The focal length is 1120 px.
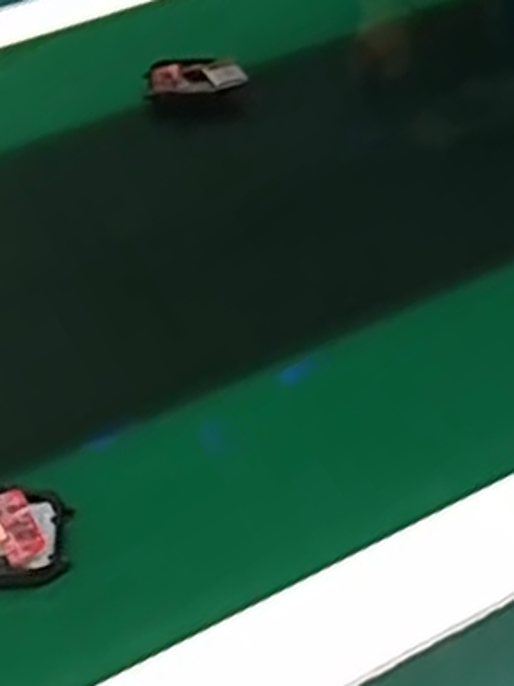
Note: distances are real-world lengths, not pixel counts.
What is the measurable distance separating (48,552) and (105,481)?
0.127 ft

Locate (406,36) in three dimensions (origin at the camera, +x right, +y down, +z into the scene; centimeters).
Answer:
(17.8, -36.5, 132.5)

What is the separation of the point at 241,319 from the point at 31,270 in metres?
0.288

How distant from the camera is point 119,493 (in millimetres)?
438

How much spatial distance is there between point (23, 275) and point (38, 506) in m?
1.048

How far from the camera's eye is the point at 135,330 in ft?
5.009

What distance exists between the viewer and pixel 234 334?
152.7cm

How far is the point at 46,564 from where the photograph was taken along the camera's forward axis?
414 millimetres

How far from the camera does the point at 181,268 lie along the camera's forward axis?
1.485 m

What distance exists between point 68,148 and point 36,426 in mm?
385

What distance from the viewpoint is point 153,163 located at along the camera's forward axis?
1391mm

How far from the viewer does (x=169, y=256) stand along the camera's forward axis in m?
1.474

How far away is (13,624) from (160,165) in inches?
40.75

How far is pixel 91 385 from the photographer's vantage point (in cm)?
154.8

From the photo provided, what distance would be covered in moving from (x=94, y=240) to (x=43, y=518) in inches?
41.72

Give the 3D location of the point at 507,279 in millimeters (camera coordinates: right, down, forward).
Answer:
(113, -29, 518)

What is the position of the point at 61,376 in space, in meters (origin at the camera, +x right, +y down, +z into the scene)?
(-0.266, 0.045, 1.517)

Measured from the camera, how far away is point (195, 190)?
1.418 m
